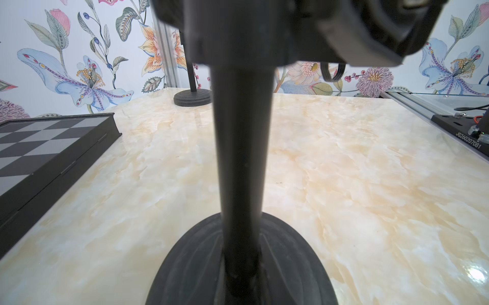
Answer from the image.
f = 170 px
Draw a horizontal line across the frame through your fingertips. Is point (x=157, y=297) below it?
yes
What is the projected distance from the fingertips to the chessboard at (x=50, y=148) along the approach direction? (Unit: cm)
11.4 cm
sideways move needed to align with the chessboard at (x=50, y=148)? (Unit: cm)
left: 22.2 cm
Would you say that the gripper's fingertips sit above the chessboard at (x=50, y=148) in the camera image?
no
